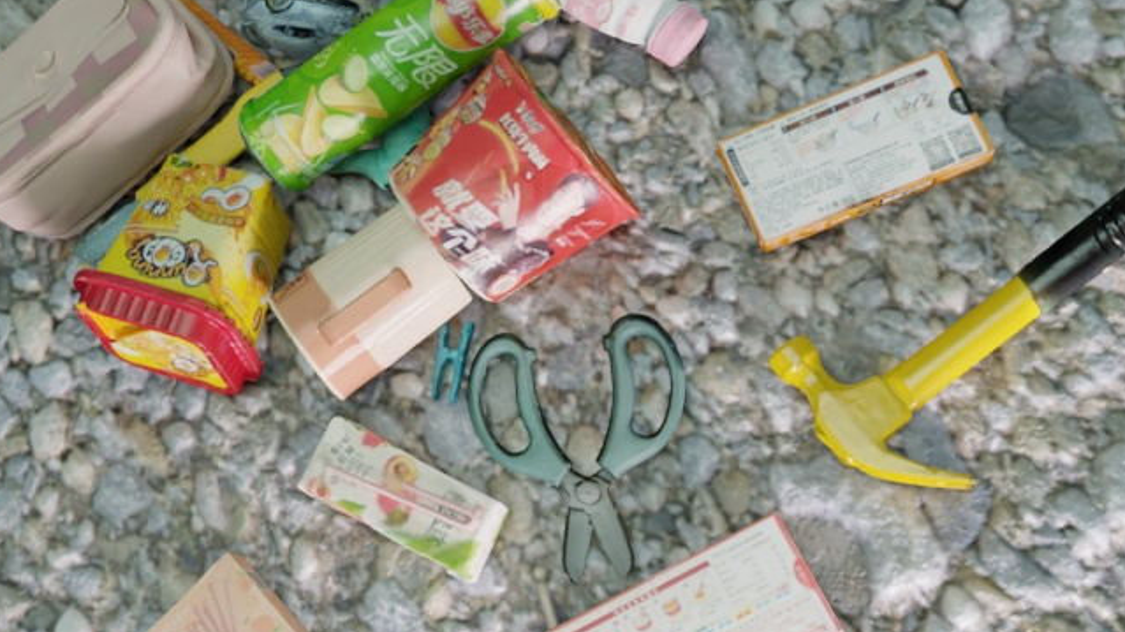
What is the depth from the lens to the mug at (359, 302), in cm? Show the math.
Edge pixels: (300, 353), (438, 249)
True size across the line of sight ≈ 10.9 cm
Size in the image = √((438 − 300)² + (353 − 249)²) = 173 px
Focal length ≈ 1620 px
Distance from the camera = focal length × true size ÷ size in the image = 1620 × 10.9 ÷ 173 = 102.1 cm
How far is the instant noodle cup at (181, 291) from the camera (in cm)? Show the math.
Edge pixels: (211, 164), (166, 377)
True size across the line of sight ≈ 14.3 cm
Size in the image = √((211 − 166)² + (377 − 164)²) = 218 px
Distance from the camera = focal length × true size ÷ size in the image = 1620 × 14.3 ÷ 218 = 106.3 cm
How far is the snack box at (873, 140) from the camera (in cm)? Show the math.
Edge pixels: (738, 199), (969, 105)
True size across the line of sight ≈ 15.7 cm
Size in the image = √((969 − 738)² + (199 − 105)²) = 249 px
Distance from the camera = focal length × true size ÷ size in the image = 1620 × 15.7 ÷ 249 = 102.1 cm
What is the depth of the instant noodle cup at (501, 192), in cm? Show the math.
Edge pixels: (493, 55), (624, 224)
True size across the line of sight ≈ 13.4 cm
Size in the image = √((624 − 493)² + (224 − 55)²) = 214 px
Distance from the camera = focal length × true size ÷ size in the image = 1620 × 13.4 ÷ 214 = 101.4 cm
